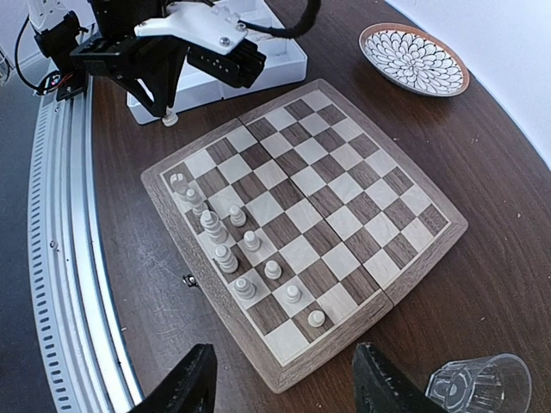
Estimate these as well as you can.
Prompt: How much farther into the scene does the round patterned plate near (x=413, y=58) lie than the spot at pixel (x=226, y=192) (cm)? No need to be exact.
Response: 14 cm.

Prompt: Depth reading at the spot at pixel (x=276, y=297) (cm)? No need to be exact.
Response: Estimated at 27 cm.

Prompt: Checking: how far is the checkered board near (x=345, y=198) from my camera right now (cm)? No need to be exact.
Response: Estimated at 31 cm.

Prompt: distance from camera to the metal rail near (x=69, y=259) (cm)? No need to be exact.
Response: Its depth is about 30 cm.

